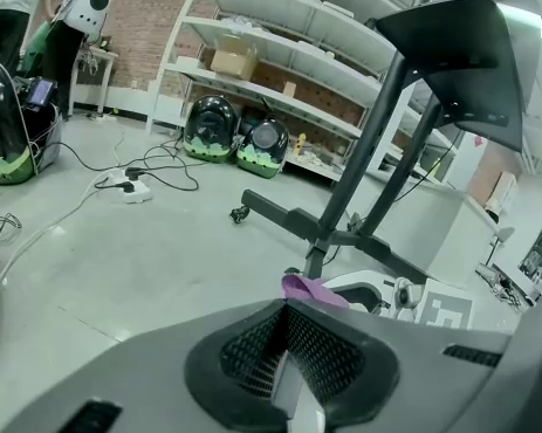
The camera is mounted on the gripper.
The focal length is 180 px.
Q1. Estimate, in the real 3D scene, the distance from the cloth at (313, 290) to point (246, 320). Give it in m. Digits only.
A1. 0.14

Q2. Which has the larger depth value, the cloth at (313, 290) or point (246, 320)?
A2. cloth at (313, 290)

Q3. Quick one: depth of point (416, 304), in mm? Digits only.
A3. 148

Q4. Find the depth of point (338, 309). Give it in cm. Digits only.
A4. 9

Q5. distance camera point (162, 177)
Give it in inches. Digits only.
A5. 28

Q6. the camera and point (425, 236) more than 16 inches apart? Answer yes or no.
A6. Yes

